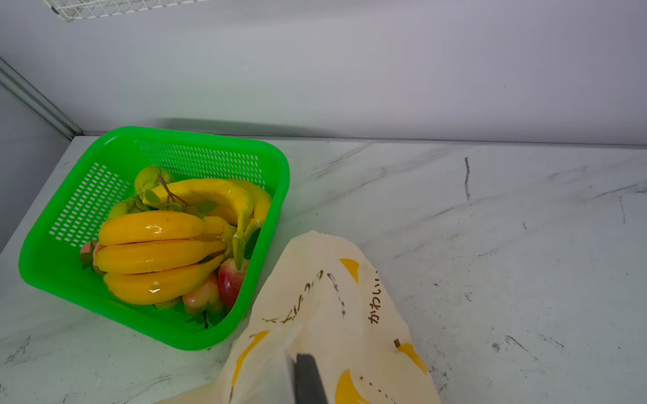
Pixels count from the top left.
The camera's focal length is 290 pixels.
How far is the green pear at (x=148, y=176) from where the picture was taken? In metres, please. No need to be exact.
About 0.45 metres
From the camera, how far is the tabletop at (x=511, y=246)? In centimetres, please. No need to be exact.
About 40 centimetres
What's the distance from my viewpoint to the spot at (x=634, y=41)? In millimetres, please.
About 349 millimetres
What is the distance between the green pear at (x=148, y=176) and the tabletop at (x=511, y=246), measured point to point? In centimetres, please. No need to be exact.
About 54 centimetres
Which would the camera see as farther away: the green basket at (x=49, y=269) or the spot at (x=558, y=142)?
The spot at (x=558, y=142)
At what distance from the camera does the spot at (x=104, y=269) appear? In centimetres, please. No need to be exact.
About 35 centimetres
